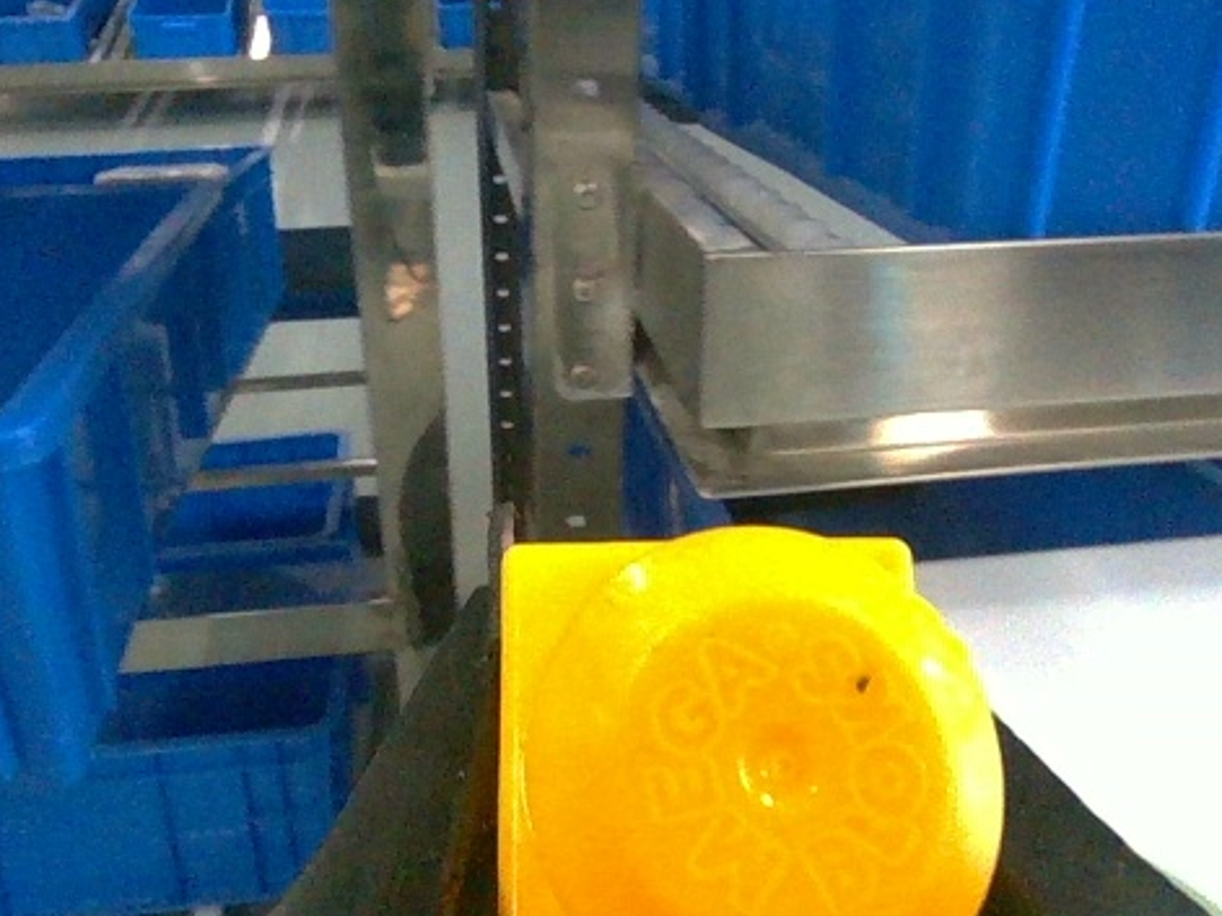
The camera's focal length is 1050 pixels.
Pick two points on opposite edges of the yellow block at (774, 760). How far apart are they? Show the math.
True span: about 3.3 cm
Edge pixels: (502, 760), (1000, 760)
Span in the image = 1000 - 502 = 498 px
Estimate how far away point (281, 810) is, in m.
0.813
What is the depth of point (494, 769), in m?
0.074
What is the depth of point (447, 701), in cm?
7.6
